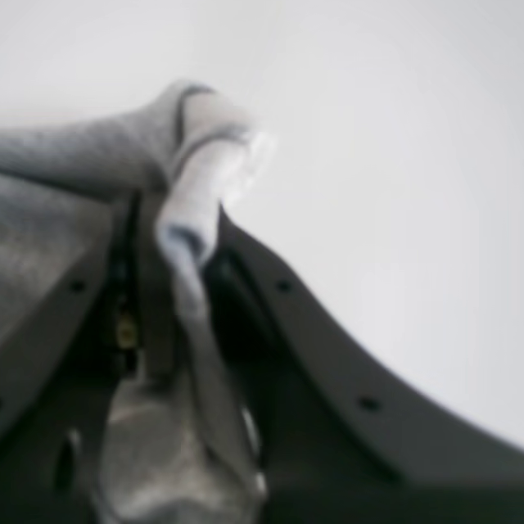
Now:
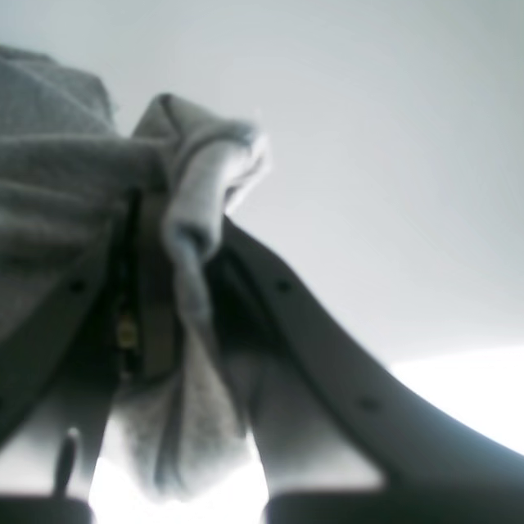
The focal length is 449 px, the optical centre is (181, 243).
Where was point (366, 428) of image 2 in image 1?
on the gripper
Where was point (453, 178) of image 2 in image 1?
out of view
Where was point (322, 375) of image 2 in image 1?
on the gripper
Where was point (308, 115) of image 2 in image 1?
out of view
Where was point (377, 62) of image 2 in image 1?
out of view
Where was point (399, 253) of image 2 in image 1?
out of view
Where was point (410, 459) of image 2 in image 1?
on the gripper
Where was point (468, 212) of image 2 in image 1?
out of view
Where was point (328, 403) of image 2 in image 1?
on the gripper
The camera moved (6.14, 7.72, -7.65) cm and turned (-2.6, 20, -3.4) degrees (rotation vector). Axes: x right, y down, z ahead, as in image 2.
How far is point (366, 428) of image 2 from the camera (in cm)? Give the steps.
In image 1: it moves with the camera, so can't triangulate
Depth ≈ 5.4 cm
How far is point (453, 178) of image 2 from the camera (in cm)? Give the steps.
In image 1: out of view, so can't triangulate
Depth ≈ 43.7 cm
